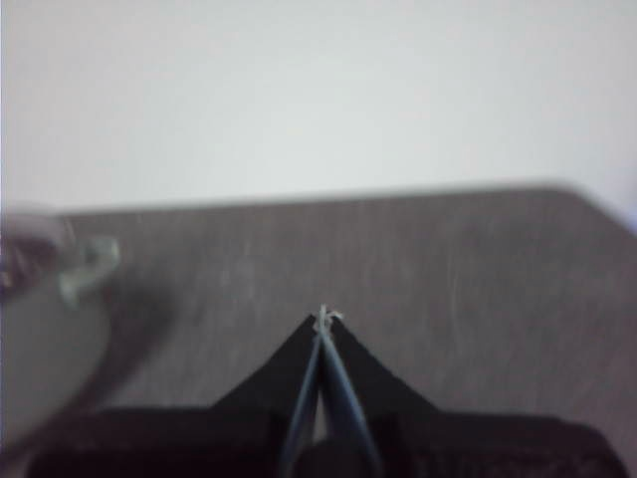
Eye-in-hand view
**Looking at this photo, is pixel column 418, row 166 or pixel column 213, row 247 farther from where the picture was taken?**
Pixel column 418, row 166

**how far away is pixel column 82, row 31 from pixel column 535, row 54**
Approximately 690 mm

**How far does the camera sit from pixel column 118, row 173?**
Approximately 789 mm

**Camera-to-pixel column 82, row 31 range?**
Approximately 684 mm

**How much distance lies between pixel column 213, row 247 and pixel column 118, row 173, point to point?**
Approximately 281 mm

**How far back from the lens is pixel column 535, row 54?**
Approximately 685 mm

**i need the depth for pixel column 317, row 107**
Approximately 745 mm

